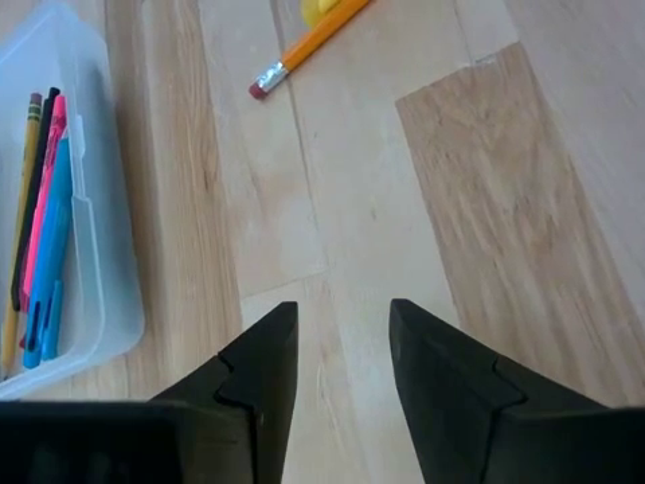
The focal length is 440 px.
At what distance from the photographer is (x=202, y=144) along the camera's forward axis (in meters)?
0.217

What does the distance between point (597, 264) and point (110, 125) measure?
0.241 m

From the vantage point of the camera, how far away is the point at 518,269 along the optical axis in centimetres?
13.8

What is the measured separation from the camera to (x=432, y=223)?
0.504 feet

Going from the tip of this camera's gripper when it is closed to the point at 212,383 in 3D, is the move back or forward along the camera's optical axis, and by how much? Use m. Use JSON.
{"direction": "back", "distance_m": 0.046}

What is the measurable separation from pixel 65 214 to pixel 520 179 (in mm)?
239

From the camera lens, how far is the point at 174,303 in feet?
0.677

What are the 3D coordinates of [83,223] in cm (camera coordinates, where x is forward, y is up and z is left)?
(19.6, 0.8, 11.0)

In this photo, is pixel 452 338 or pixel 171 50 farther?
pixel 171 50

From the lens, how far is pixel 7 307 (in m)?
0.257

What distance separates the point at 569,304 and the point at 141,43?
263mm

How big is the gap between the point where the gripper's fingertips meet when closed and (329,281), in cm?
5.9

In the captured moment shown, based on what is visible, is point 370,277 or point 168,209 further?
point 168,209

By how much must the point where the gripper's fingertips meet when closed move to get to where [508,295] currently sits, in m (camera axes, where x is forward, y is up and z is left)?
(0.028, 0.004, -0.052)

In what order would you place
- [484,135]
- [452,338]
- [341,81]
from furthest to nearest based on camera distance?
[341,81]
[484,135]
[452,338]

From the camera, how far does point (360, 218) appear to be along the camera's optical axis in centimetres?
16.7

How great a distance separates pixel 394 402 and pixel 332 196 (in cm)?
8.0

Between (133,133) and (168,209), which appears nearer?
(168,209)

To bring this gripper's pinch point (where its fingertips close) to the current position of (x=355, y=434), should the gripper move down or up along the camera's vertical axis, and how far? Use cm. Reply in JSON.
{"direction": "down", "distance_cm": 4.8}

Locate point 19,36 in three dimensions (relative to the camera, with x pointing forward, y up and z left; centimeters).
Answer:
(25.8, 12.6, 18.6)

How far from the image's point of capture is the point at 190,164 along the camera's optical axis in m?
0.218

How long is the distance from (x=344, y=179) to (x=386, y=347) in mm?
67

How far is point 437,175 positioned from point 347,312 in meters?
0.059

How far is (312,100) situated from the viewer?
189 millimetres

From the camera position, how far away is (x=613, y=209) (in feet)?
0.423

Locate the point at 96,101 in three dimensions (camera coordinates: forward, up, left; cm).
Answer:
(23.8, 7.8, 12.6)

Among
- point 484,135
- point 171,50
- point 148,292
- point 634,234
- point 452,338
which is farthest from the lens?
point 171,50
